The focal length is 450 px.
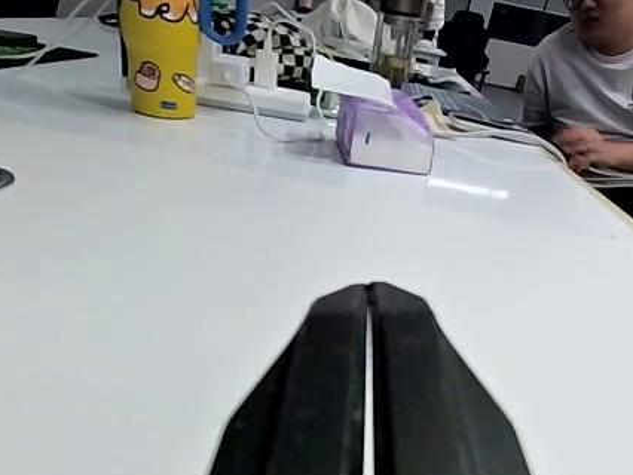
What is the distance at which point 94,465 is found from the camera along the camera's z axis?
141mm

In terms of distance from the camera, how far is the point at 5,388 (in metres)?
0.166

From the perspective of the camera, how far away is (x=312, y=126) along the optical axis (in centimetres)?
64.7

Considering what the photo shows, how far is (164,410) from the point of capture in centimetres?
16.4

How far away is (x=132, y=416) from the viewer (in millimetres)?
160

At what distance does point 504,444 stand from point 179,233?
0.862 feet

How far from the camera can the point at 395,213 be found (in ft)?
1.264

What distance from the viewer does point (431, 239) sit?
1.126 ft

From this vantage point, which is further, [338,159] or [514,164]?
[514,164]

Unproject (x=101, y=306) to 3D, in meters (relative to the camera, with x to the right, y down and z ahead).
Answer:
(-0.098, 0.032, 0.216)

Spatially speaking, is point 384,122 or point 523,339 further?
point 384,122

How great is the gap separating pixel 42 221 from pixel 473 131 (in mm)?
672

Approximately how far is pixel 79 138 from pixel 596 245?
1.545 ft

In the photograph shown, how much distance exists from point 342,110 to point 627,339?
1.302 ft

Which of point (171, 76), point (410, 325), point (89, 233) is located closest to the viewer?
point (410, 325)

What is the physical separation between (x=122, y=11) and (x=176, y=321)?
439mm

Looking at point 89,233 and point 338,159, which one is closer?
point 89,233

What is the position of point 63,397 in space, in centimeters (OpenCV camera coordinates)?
(-9.0, 5.7, 16.5)

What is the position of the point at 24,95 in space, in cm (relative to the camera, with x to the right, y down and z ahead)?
(-32.3, -15.5, 55.4)

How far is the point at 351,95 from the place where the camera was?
0.488 m

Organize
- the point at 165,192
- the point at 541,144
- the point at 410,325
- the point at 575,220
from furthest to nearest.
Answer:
the point at 541,144 → the point at 575,220 → the point at 165,192 → the point at 410,325

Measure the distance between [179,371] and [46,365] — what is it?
0.047 meters

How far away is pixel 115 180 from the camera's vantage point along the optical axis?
14.20 inches
